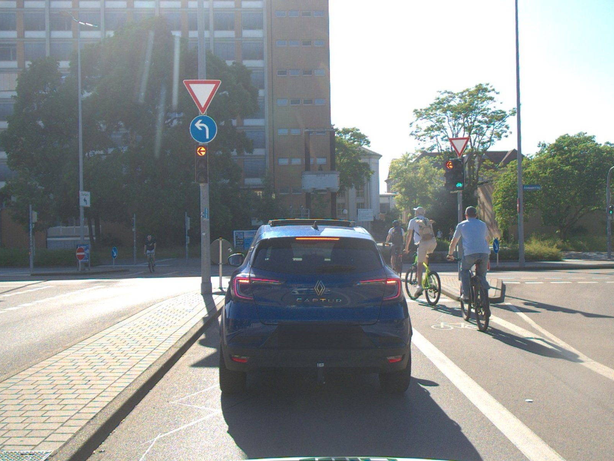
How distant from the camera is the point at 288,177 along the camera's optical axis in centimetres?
7954

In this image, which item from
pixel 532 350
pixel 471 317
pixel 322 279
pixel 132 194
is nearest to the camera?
pixel 322 279

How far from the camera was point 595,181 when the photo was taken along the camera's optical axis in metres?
41.2

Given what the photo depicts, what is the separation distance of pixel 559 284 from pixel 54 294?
529 inches

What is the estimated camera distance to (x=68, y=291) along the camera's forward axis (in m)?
17.5

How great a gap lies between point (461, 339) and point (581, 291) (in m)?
7.65

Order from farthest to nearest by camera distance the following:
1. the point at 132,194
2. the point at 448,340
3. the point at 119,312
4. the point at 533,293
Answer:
the point at 132,194 > the point at 533,293 > the point at 119,312 > the point at 448,340

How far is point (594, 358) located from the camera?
7474mm

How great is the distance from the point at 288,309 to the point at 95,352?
119 inches

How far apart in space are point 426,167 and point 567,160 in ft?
117

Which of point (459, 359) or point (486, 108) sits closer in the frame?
point (459, 359)

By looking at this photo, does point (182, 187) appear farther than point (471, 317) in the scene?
Yes

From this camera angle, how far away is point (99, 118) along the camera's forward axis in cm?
4934

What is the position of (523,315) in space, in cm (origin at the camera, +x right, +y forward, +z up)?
(385, 1100, -145)

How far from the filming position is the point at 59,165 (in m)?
49.8

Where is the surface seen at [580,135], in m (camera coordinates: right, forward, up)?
(20.78, 46.81, 6.86)

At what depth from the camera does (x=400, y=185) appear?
78098 millimetres

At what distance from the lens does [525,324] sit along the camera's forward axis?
10.1m

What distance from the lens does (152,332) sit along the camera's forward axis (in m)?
8.58

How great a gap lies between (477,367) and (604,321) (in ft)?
15.0

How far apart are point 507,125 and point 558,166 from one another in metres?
29.9

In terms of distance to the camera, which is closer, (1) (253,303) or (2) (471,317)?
(1) (253,303)

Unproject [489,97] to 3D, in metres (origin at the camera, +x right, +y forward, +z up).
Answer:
(20.17, 68.01, 14.03)
